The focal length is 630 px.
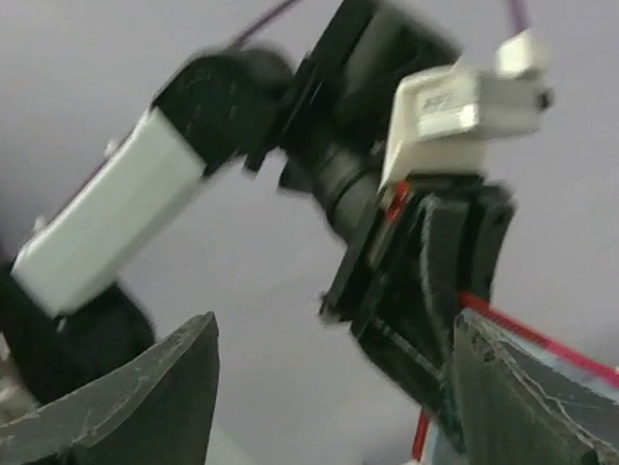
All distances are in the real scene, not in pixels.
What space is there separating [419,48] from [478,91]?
0.087m

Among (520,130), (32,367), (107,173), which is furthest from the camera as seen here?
(32,367)

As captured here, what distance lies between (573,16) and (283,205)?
0.411m

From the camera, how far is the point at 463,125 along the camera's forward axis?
261mm

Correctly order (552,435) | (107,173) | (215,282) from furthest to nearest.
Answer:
(215,282), (107,173), (552,435)

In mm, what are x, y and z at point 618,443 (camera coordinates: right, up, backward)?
(36, -25, -71)

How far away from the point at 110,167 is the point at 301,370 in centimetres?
48.6

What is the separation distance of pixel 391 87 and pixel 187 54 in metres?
0.465

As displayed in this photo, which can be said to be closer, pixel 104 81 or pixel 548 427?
pixel 548 427

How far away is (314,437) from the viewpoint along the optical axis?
0.846 m

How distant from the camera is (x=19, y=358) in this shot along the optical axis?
1.512ft

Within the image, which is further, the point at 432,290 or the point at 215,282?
the point at 215,282

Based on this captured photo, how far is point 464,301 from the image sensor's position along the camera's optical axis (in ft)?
0.994

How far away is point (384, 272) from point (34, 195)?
602 mm

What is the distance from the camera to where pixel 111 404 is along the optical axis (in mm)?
91

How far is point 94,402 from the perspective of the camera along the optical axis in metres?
0.093

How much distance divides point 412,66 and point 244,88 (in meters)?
0.099

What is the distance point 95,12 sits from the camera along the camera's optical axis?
29.06 inches

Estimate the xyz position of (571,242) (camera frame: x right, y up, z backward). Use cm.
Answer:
(33.7, -1.2, -79.1)

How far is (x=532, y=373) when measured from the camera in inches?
3.99

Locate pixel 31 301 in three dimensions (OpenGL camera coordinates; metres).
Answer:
(-0.195, -0.049, -0.451)

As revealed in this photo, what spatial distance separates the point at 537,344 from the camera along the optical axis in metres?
0.266

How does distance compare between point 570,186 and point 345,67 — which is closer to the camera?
point 345,67
